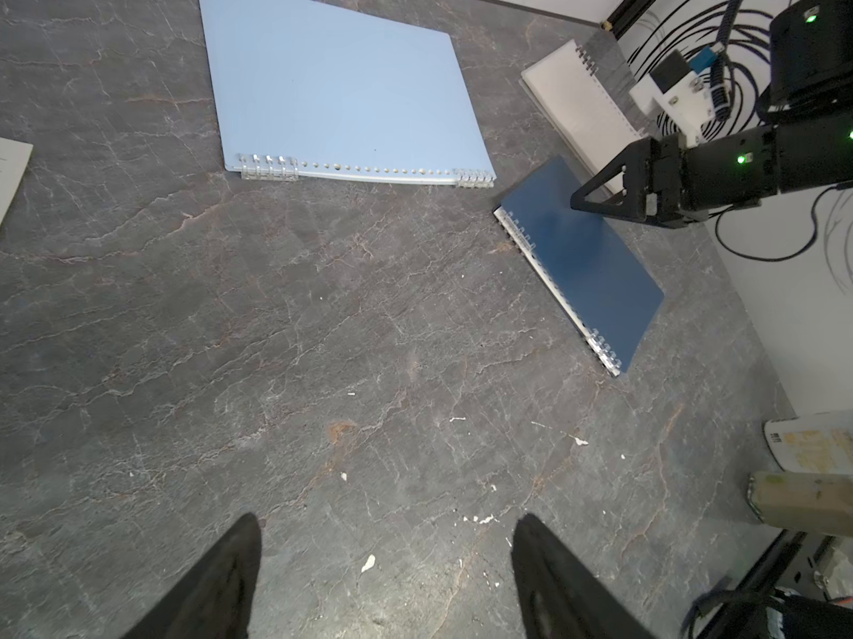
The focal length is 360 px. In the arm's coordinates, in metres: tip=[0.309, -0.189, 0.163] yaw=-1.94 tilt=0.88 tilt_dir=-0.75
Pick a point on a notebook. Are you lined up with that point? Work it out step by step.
Notebook: pixel (341, 94)
Where the gripper would land, going straight down: (291, 482)
Offset right in the image ~ 0.018 m
Offset up in the image ~ 0.311 m
Image right, in the arm's axes = (cos(yaw), sin(yaw)) = (cos(-1.94), sin(-1.94)) = (-0.361, -0.933)
Image up, in the arm's axes = (-sin(yaw), cos(yaw)) = (0.933, -0.361)
Move = offset right * image right + offset up * image up = 0.018 * (-0.361, -0.933) + 0.311 * (0.933, -0.361) = (0.284, -0.129) m
Target = tip + move = (0.309, -0.189) + (0.284, -0.129) = (0.593, -0.318) m
Length of the move = sqrt(0.284**2 + (-0.129)**2) = 0.312 m
Lined up (within 0.02 m)? 0.312 >= 0.02, so no
